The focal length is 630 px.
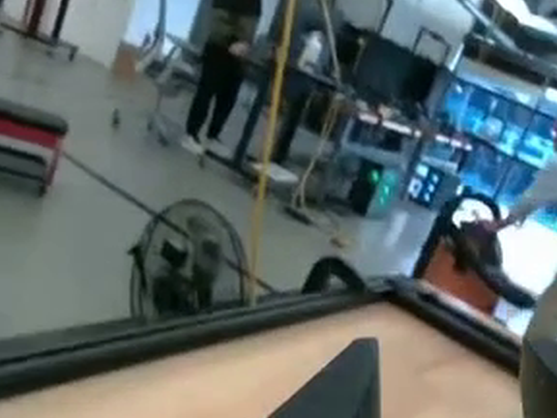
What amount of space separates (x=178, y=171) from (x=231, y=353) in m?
4.29

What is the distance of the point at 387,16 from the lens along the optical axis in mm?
5210

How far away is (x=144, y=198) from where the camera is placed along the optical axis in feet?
13.12

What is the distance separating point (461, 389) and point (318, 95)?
4.49 meters

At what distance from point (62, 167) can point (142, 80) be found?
5.597 feet

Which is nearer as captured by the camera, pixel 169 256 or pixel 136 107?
pixel 169 256

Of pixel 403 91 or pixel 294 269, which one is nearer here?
pixel 294 269

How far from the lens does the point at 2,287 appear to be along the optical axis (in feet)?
8.33

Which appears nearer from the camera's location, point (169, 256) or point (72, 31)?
point (169, 256)

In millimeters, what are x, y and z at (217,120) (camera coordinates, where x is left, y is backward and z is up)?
(475, -5381, 719)

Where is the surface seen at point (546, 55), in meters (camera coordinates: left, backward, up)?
(-2.148, -4.826, 1.247)

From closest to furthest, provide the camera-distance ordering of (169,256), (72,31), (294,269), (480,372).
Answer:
(480,372), (169,256), (294,269), (72,31)

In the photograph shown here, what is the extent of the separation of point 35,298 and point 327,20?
3467 mm

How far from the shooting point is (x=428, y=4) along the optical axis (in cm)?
516.1

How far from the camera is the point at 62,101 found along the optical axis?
16.082 feet

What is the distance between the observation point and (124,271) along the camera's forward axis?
301.7 cm

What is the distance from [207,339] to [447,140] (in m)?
4.68

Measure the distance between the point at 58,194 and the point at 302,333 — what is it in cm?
330.5

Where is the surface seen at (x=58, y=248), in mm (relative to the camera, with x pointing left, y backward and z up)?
(977, -3046, -186)

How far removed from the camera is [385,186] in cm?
498.7

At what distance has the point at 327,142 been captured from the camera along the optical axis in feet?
16.09

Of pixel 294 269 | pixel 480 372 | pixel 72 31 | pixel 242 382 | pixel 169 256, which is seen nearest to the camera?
pixel 242 382

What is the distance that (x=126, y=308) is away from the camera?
269.6 centimetres
